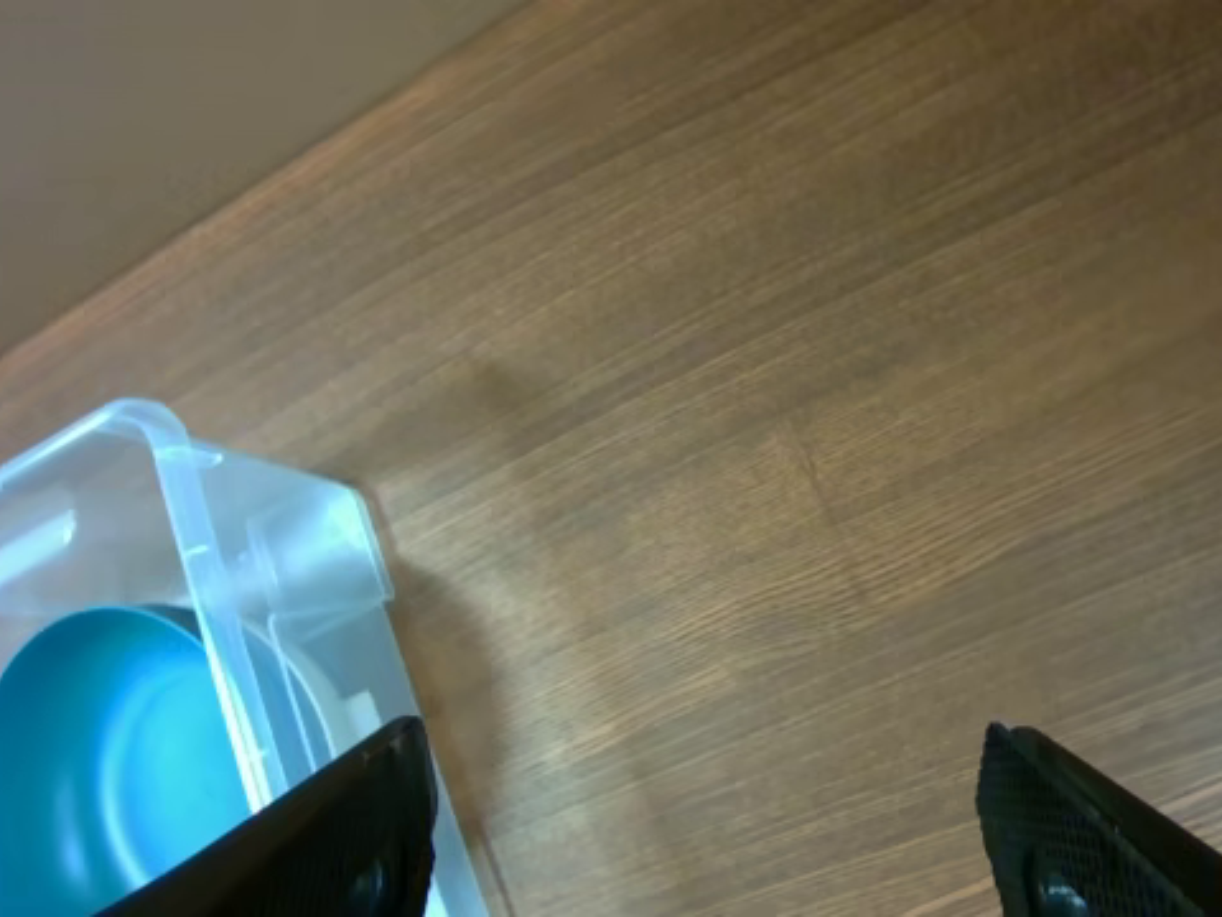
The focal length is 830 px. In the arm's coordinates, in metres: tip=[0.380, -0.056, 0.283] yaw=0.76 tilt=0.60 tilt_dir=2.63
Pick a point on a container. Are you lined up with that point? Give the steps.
Container: at (92, 505)
Where the gripper would land if lowered straight down: (859, 622)
Error right in the picture ≈ -0.350 m
Error up in the picture ≈ 0.051 m
Picture right, in the arm's axes = (cos(yaw), sin(yaw)) = (cos(0.76), sin(0.76)) = (0.725, 0.689)
Picture up, in the arm's axes = (-sin(yaw), cos(yaw)) = (-0.689, 0.725)
Move = error right × picture right + error up × picture up = -0.350 × (0.725, 0.689) + 0.051 × (-0.689, 0.725) = (-0.289, -0.204) m
Target = tip + move = (0.380, -0.056) + (-0.289, -0.204) = (0.091, -0.260) m
Distance to move = √((-0.289)² + (-0.204)²) = 0.354 m
Lined up (within 0.02 m)? 0.354 ≥ 0.02, so no
